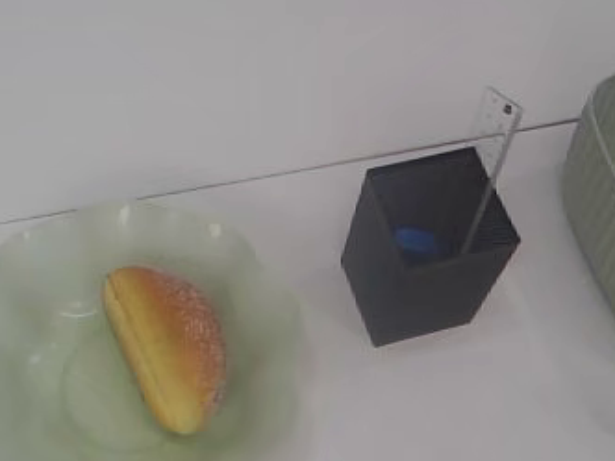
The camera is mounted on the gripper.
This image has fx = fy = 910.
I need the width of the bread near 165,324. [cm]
about 5.9 cm

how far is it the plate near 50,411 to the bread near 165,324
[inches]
about 3.9 in

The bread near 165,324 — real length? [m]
about 0.105 m

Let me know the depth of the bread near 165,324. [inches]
about 21.4 in

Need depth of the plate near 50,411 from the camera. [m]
about 0.575 m

